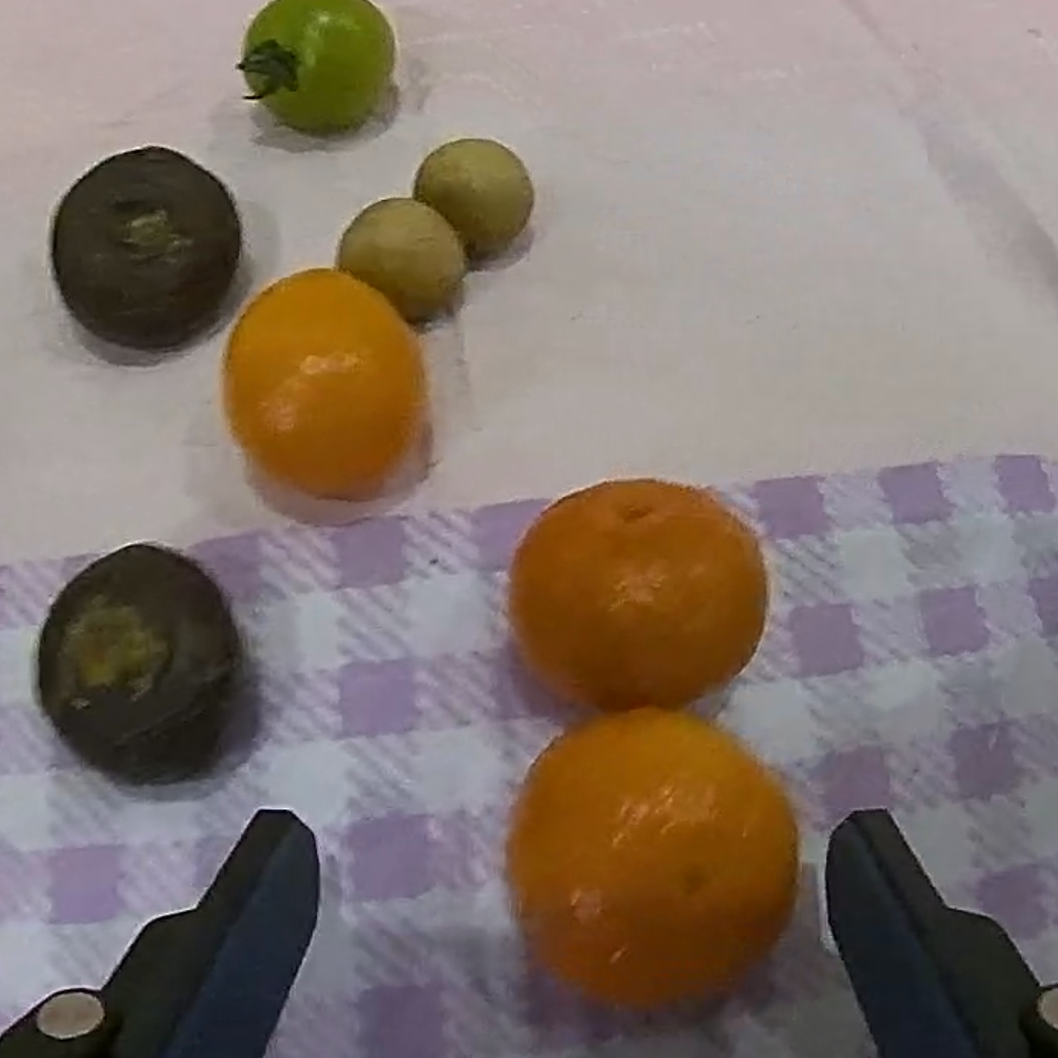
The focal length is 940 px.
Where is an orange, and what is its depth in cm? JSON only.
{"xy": [654, 869], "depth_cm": 11.0}
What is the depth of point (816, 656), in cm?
15.8
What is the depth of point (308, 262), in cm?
18.7
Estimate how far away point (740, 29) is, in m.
0.236
